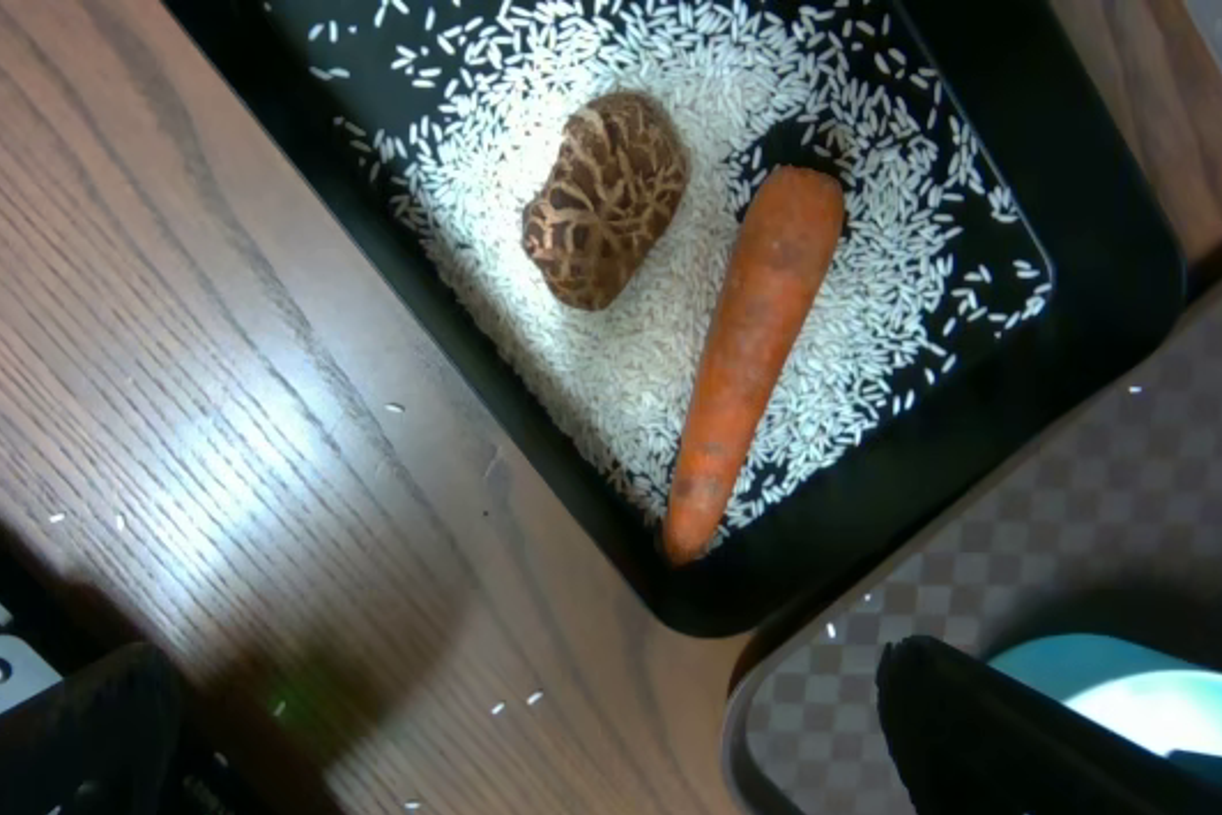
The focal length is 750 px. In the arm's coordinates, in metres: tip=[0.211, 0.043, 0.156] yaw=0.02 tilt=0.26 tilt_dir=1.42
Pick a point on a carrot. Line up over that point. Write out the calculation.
Carrot: at (792, 219)
Spot straight below the gripper: (507, 420)
Gap right in the picture ≈ 0.083 m
Gap up in the picture ≈ 0.065 m
Picture right, in the arm's axes = (cos(yaw), sin(yaw)) = (cos(0.02), sin(0.02)) = (1.000, 0.020)
Picture up, in the arm's axes = (-sin(yaw), cos(yaw)) = (-0.020, 1.000)
Move = gap right × picture right + gap up × picture up = 0.083 × (1.000, 0.020) + 0.065 × (-0.020, 1.000) = (0.082, 0.067) m
Target = tip + move = (0.211, 0.043) + (0.082, 0.067) = (0.293, 0.110) m
Distance to move = √(0.082² + 0.067²) = 0.106 m
Already lined up (within 0.02 m)? 0.106 ≥ 0.02, so no
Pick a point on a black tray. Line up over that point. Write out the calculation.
Black tray: at (792, 560)
Spot straight below the gripper: (507, 420)
Gap right in the picture ≈ 0.099 m
Gap up in the picture ≈ -0.050 m
Picture right, in the arm's axes = (cos(yaw), sin(yaw)) = (cos(0.02), sin(0.02)) = (1.000, 0.020)
Picture up, in the arm's axes = (-sin(yaw), cos(yaw)) = (-0.020, 1.000)
Move = gap right × picture right + gap up × picture up = 0.099 × (1.000, 0.020) + (-0.050) × (-0.020, 1.000) = (0.100, -0.048) m
Target = tip + move = (0.211, 0.043) + (0.100, -0.048) = (0.311, -0.005) m
Distance to move = √(0.100² + (-0.048)²) = 0.111 m
Already lined up (within 0.02 m)? 0.111 ≥ 0.02, so no
